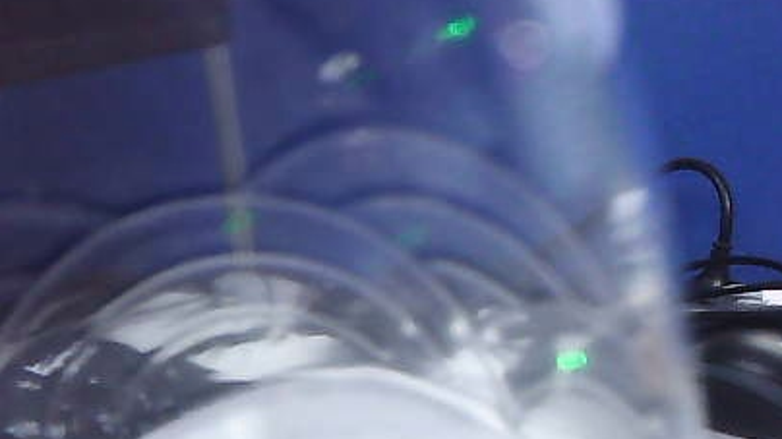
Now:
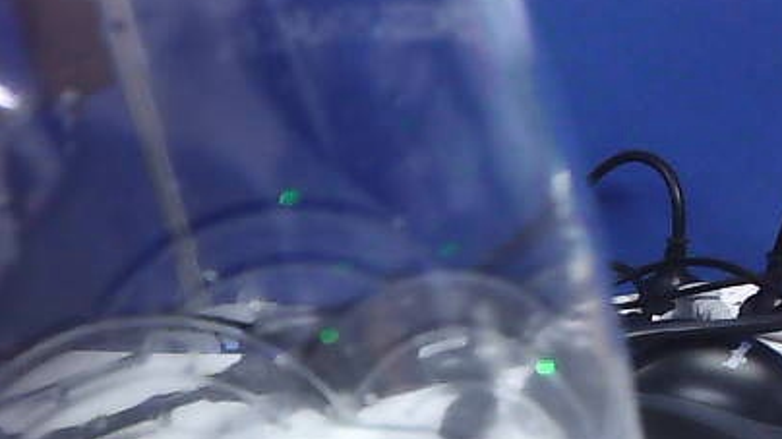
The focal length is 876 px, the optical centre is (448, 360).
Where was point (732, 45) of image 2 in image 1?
out of view
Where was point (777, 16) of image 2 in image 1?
out of view
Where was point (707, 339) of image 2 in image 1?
[764, 321]
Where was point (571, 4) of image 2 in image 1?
[645, 16]
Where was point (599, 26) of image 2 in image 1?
[668, 39]
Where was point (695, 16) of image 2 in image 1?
[761, 39]
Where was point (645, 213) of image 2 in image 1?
[692, 219]
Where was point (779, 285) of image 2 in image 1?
out of view
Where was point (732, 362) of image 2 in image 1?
out of view
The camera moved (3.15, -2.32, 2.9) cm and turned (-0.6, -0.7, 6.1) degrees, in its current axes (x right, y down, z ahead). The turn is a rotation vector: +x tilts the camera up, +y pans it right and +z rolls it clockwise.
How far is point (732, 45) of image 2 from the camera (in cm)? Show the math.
Same point in image 1: out of view, so can't triangulate
Depth ≈ 44.7 cm
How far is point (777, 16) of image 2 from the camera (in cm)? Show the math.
Same point in image 1: out of view, so can't triangulate
Depth ≈ 42.9 cm
